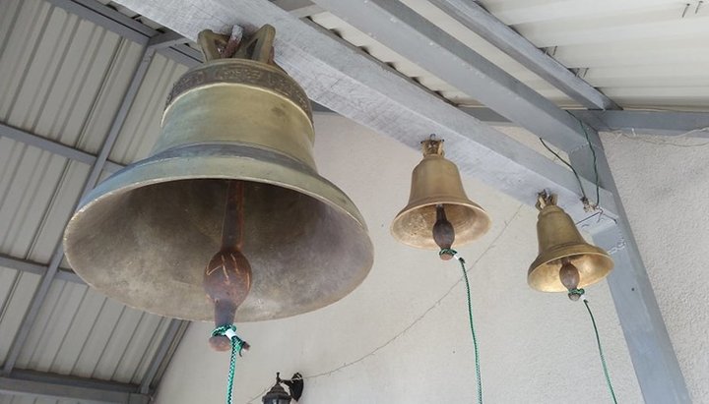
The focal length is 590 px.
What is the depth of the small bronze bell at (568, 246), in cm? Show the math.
Edges: (552, 193), (552, 292)
Physical span: about 28.5 cm
Span in pixels = 292 - 193 = 99 px
Distance = focal length * physical span / span in pixels = 590 * 28.5 / 99 = 169.8 cm
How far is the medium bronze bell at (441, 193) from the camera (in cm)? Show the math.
Edges: (431, 135), (431, 249)
Physical span: about 30.0 cm
Span in pixels = 249 - 135 = 114 px
Distance = focal length * physical span / span in pixels = 590 * 30.0 / 114 = 155.3 cm
